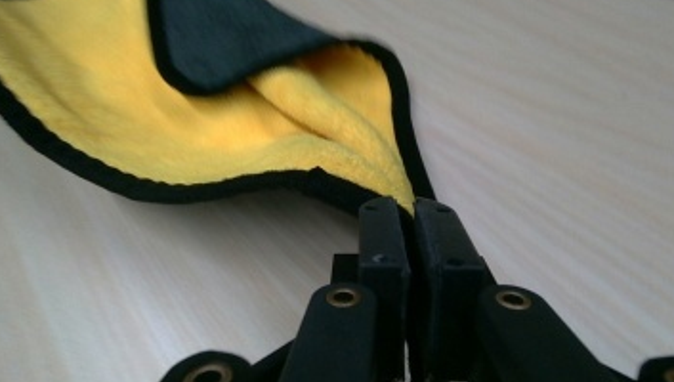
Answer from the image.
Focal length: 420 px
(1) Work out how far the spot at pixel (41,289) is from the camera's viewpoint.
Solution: 7.4 in
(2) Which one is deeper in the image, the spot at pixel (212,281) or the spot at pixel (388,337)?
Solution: The spot at pixel (212,281)
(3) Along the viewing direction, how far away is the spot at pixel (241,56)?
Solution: 9.1 in
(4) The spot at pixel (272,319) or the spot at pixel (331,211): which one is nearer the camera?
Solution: The spot at pixel (272,319)
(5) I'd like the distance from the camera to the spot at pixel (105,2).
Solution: 11.5 in
